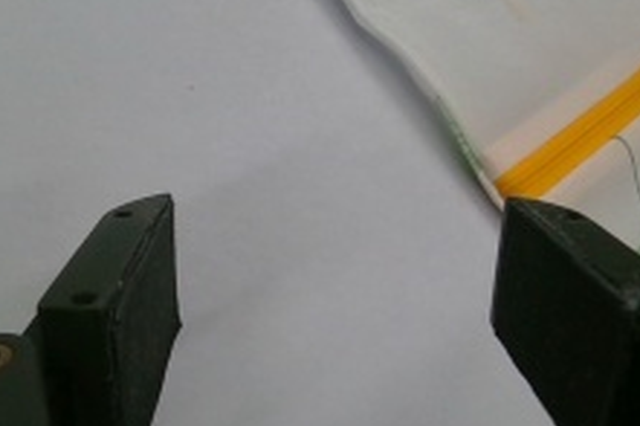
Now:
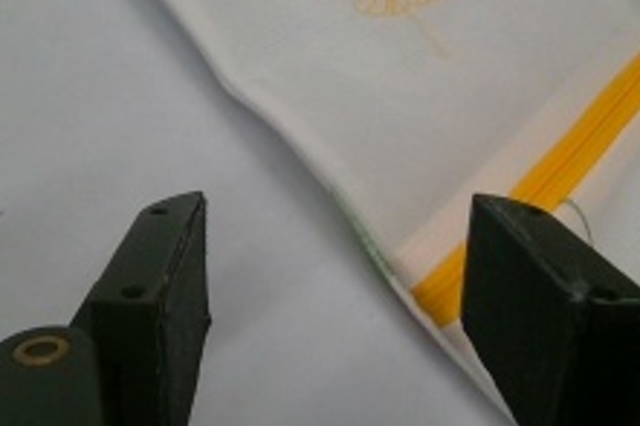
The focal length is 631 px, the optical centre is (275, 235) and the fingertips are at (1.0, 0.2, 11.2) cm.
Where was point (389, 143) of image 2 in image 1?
[479, 73]
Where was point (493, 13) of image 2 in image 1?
out of view
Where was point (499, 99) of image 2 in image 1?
[564, 56]
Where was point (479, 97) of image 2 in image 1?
[549, 51]
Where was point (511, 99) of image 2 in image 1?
[573, 57]
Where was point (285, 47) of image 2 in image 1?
out of view
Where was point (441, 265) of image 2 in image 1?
[521, 163]
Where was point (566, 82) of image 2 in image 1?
[617, 52]
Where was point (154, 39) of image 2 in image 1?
out of view
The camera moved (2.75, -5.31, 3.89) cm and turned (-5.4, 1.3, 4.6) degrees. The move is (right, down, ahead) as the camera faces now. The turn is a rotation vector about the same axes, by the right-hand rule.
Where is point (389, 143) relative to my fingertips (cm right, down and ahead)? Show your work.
Match in image 1: (479, 73)
Lens distortion: small
Corrected for the turn = (479, 73) rotated by (5.4, -1.3, -4.6) degrees = (453, -7)
Shift in y = -7 - 143 = -150 px
Pixels from centre = -7 - 235 = -242 px
Depth = (focal length × move down - pixels from centre × move ahead) / shift = (631 × (-5.31) - (-242) × 3.89) / (-150) = (-3350.61 - (-941.38)) / (-150) = -2409.23 / (-150) = 16.1 cm
Right of the camera = (x - centre x) × depth / focal length = (389 - 275) × 16.1 / 631 = 2.9 cm
Down from the camera = (y - centre y) × depth / focal length = (143 - 235) × 16.1 / 631 = -2.3 cm
From the fingertips = (right, down, depth) - fingertips = (2.9, -2.3, 16.1) - (1.0, 0.2, 11.2) = (1.9, -2.5, 4.9) cm
Between the fingers? no
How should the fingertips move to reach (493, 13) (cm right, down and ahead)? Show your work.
Match in image 1: out of view, so can't triangulate
Estimated depth ≈ 18.9 cm
Right of the camera = (x - centre x) × depth / focal length = (493 - 275) × 18.9 / 631 = 6.5 cm
Down from the camera = (y - centre y) × depth / focal length = (13 - 235) × 18.9 / 631 = -6.6 cm
From the fingertips = (right, down, depth) - fingertips = (6.5, -6.6, 18.9) - (1.0, 0.2, 11.2) = (5.5, -6.8, 7.7) cm
Between the fingers? no
